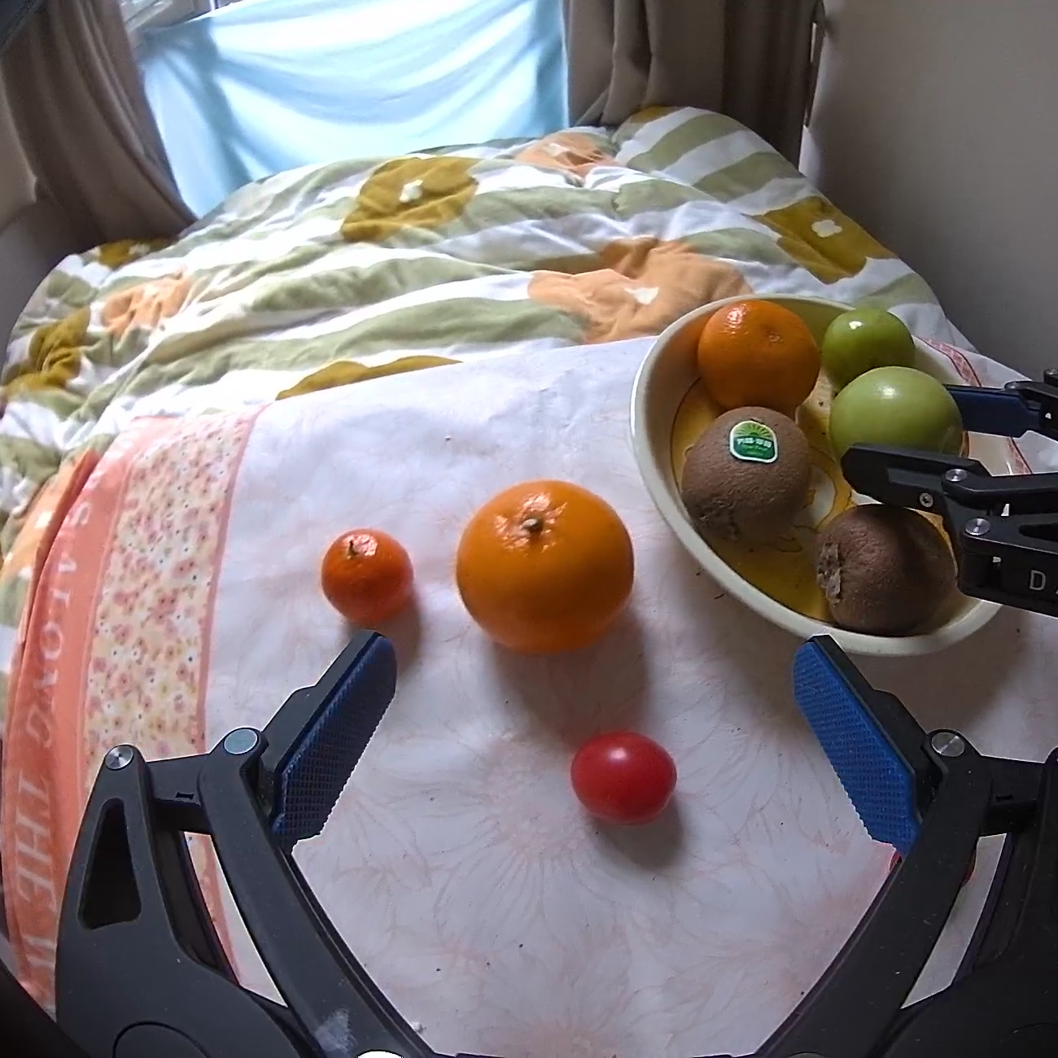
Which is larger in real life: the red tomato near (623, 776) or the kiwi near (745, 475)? The kiwi.
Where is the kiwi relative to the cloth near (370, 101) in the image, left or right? Right.
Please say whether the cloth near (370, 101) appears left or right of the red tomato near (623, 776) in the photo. Left.
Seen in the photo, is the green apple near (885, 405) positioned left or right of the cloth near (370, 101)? Right.
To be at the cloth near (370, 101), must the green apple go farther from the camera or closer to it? Farther.
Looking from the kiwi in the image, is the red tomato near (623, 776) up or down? Down.
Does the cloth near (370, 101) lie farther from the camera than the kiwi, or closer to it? Farther.
